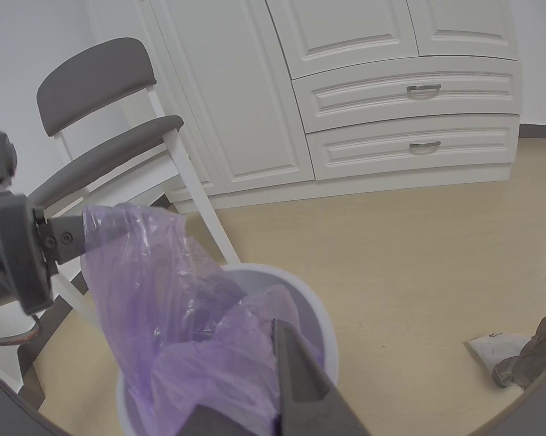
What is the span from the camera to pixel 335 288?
44.7cm

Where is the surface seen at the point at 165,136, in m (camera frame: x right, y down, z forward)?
(-0.166, -0.127, 0.278)

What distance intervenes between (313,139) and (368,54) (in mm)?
324

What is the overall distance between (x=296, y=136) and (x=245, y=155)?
0.704ft

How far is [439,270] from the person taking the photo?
38.0cm

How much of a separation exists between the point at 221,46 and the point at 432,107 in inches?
27.48

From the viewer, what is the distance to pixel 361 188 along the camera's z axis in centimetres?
73.3

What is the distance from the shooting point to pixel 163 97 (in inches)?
27.18

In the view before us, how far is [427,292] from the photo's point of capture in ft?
1.159

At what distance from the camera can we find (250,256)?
0.637 m

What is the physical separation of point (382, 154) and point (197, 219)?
2.834 ft

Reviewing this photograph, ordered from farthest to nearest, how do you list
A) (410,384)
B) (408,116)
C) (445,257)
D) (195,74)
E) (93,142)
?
(93,142)
(195,74)
(408,116)
(445,257)
(410,384)

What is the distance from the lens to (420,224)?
1.692ft

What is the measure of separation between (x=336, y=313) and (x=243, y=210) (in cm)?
63.1

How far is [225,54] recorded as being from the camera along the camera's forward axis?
21.69 inches

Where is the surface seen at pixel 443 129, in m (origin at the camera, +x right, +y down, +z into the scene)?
(0.551, -0.284, 0.503)

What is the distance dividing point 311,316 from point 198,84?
2.634 feet

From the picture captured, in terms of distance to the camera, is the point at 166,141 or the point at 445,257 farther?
the point at 445,257

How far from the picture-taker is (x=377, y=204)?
2.160ft

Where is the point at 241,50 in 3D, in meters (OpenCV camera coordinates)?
(-0.099, -0.540, 0.535)

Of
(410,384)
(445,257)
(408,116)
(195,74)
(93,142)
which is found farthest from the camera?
(93,142)

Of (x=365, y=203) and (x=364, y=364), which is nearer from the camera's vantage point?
(x=364, y=364)

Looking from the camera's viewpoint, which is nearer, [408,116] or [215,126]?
[408,116]
